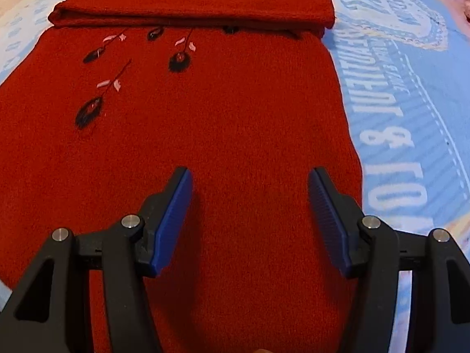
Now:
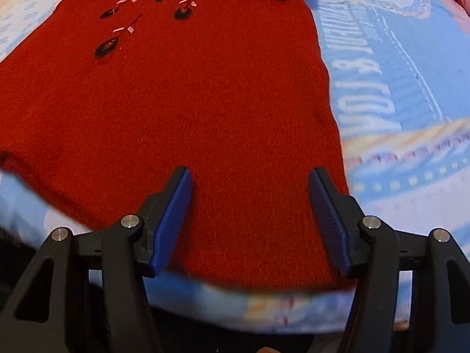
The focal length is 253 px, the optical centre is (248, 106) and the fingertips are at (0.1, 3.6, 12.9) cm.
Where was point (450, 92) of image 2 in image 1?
out of view
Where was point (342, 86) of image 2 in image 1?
[373, 172]
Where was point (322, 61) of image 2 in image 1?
[348, 132]
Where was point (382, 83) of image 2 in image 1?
[414, 161]
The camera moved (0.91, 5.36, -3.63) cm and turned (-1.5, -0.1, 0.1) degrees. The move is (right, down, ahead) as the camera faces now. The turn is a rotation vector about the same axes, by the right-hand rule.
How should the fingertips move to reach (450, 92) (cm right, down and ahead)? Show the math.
In image 1: out of view, so can't triangulate
Estimated depth ≈ 18.9 cm
Right of the camera ≈ 19.8 cm
Down from the camera ≈ -1.3 cm
From the fingertips = (right, down, depth) - fingertips = (19.8, -1.3, 18.9) - (0.1, 3.6, 12.9) = (19.7, -4.9, 6.0) cm
Would closing now pinch that exact spot? no
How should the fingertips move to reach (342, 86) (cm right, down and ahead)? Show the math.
In image 1: (373, 172)
Lens distortion: too large to triangulate
Estimated depth ≈ 18.2 cm
Right of the camera ≈ 7.2 cm
Down from the camera ≈ -1.5 cm
From the fingertips = (right, down, depth) - fingertips = (7.2, -1.5, 18.2) - (0.1, 3.6, 12.9) = (7.1, -5.1, 5.3) cm
Would closing now pinch that exact spot? no
